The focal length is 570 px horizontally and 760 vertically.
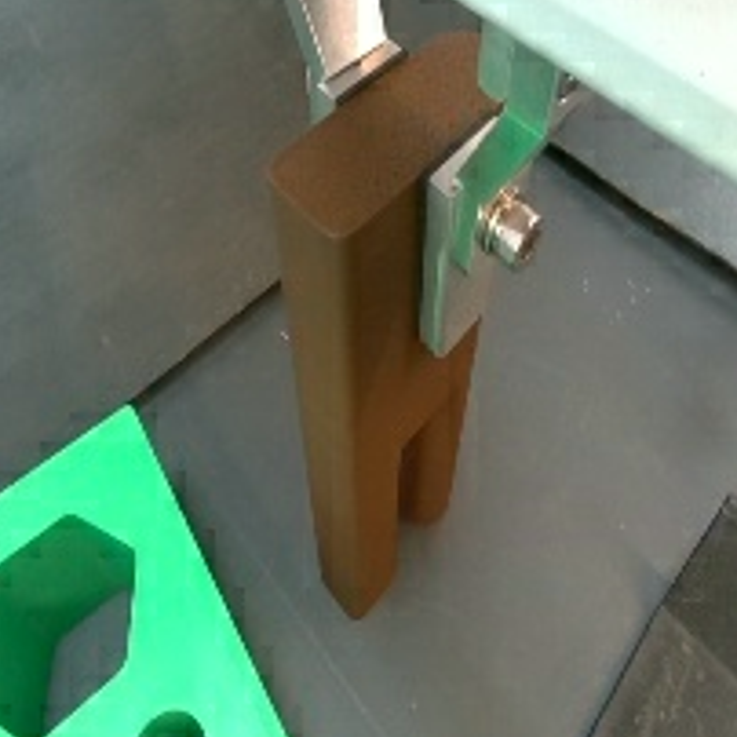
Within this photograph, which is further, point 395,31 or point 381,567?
point 395,31

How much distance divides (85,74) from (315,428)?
17.8cm

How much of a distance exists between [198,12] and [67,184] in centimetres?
8.7

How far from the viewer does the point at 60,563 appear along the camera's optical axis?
0.654ft

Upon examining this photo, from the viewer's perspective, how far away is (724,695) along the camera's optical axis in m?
0.199

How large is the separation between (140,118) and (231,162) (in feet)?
0.142

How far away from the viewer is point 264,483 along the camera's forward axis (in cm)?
25.1

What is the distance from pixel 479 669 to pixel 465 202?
0.149 m

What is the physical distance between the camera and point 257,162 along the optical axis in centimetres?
29.0

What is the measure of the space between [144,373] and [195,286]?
0.039 metres

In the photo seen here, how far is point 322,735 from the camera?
203mm

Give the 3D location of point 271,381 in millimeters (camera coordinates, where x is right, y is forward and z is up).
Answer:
(-47, 277, -5)

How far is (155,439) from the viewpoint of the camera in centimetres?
26.3

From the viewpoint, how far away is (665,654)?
206mm

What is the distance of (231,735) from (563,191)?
0.938 feet

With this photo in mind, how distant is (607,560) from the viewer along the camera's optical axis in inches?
9.10

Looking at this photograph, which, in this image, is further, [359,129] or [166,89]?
[166,89]

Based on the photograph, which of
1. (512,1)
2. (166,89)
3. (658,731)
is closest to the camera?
(512,1)

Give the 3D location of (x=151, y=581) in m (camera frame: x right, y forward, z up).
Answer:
(-0.068, 0.178, -0.050)

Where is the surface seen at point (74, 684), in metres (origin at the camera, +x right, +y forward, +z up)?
(-0.109, 0.210, -0.088)

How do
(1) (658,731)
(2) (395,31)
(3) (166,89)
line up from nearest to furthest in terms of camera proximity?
(1) (658,731)
(3) (166,89)
(2) (395,31)

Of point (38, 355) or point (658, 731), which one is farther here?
point (38, 355)

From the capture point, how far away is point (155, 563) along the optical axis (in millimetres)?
181
